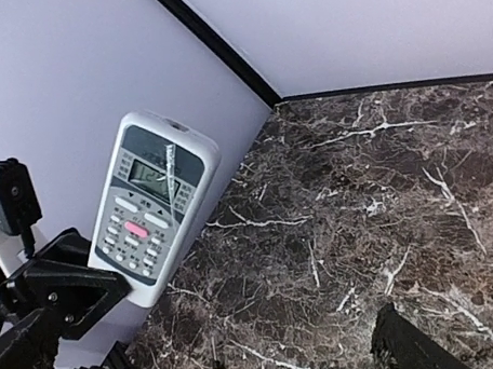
Operator: How far are the gripper fingertips from the white remote control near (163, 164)? Measure in inches.
Robot: 4.1 inches
